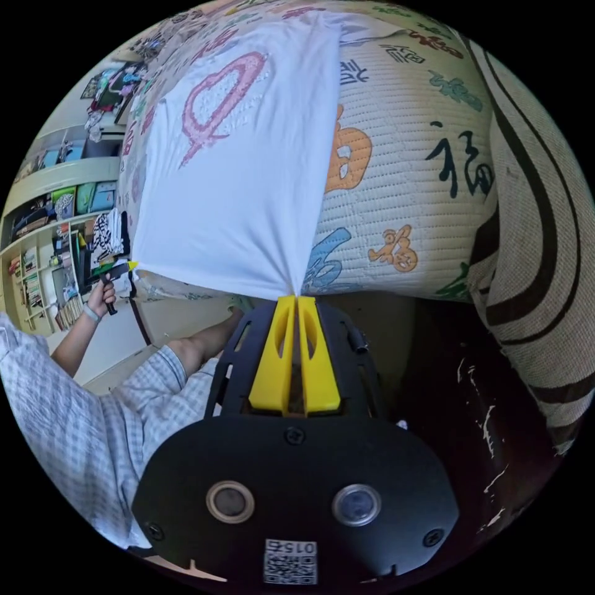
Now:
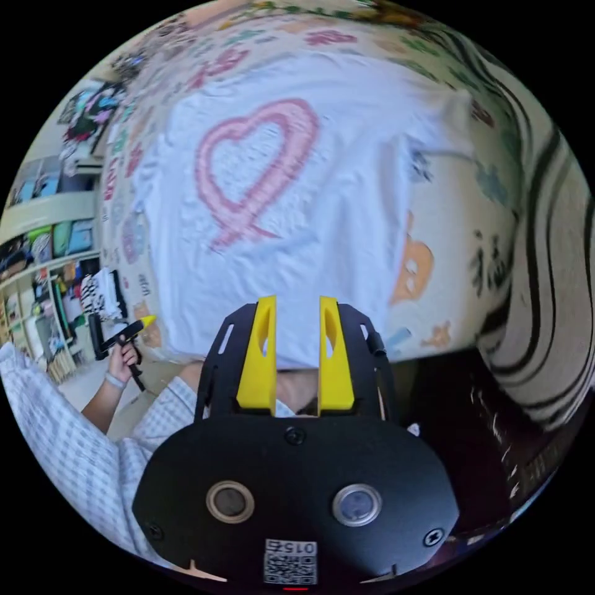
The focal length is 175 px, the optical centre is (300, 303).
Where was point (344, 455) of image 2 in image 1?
on the gripper
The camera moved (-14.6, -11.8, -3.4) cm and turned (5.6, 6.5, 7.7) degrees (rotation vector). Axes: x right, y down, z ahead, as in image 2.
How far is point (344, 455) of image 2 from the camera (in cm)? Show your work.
In image 1: it moves with the camera, so can't triangulate
Depth ≈ 3.9 cm
